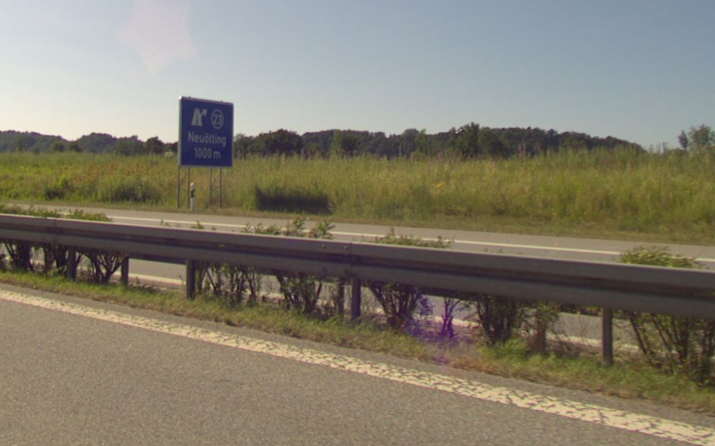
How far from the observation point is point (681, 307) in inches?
203

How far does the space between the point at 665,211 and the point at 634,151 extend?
259 inches

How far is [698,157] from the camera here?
2622 cm

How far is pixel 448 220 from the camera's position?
23.9 metres

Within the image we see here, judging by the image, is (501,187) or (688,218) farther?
(501,187)

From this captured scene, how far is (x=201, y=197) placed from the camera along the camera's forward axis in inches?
1128

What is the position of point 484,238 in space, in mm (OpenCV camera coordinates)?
(2889, 305, 18563)

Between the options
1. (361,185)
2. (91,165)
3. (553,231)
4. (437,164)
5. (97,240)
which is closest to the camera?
(97,240)

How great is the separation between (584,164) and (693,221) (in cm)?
576

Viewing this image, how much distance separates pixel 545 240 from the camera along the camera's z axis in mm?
18416

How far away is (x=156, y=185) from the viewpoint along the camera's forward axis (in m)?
30.7

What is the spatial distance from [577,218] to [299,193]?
9.52 m

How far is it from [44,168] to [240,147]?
726 inches

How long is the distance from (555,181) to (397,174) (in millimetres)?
6066

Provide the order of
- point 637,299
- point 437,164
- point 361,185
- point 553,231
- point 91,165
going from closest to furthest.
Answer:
point 637,299 → point 553,231 → point 361,185 → point 437,164 → point 91,165

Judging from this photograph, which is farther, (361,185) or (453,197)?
(361,185)

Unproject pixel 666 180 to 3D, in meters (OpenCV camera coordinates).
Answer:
(8.52, -1.28, 23.09)

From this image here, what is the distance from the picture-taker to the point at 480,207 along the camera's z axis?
23910 millimetres

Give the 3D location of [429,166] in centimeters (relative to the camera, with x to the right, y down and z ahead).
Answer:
(287, -233, 3185)

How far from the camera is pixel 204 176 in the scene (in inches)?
1250

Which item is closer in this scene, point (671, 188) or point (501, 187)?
point (671, 188)

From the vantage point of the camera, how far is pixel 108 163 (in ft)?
129

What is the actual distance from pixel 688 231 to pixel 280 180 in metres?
14.4
